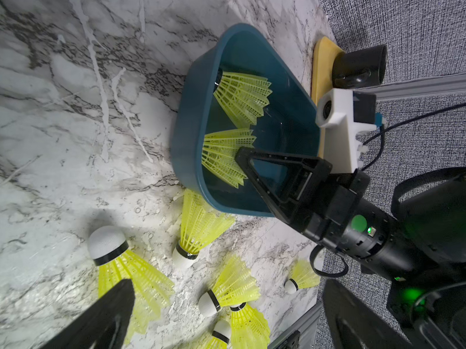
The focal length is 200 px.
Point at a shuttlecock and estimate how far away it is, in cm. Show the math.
Position in the image: (121, 264)
Endpoints: (101, 227), (153, 320)
Size in the image = sqrt((153 - 101)**2 + (320 - 227)**2) = 107 px
Physical size ~ 7.9 cm
Depth = focal length * physical size / size in the image = 200 * 7.9 / 107 = 14.8 cm
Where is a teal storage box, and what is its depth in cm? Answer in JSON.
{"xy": [286, 130], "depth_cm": 34.4}
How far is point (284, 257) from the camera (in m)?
0.436
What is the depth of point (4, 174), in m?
0.124
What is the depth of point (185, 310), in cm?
25.0
